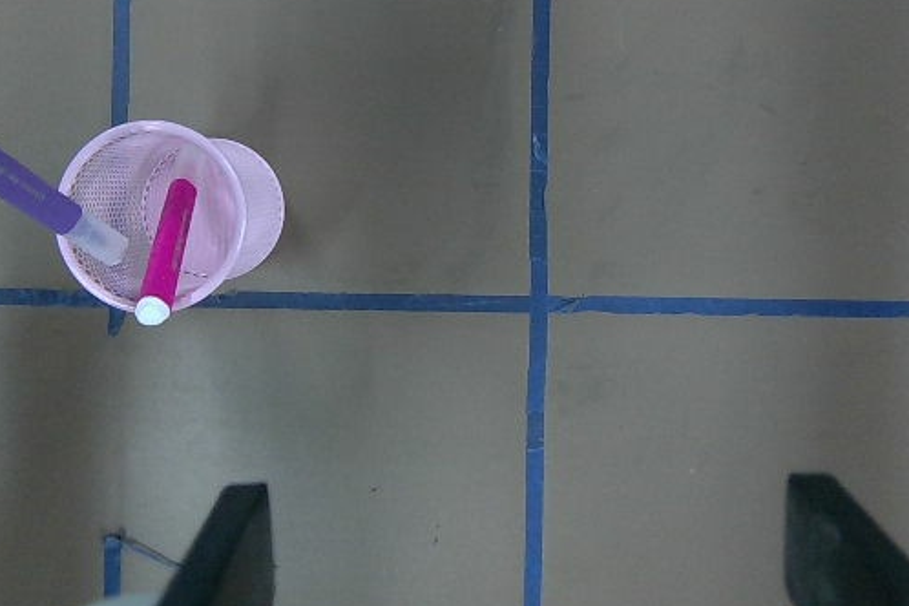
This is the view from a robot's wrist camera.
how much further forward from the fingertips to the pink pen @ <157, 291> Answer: About 0.226m along the axis.
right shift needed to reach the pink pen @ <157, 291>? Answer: No
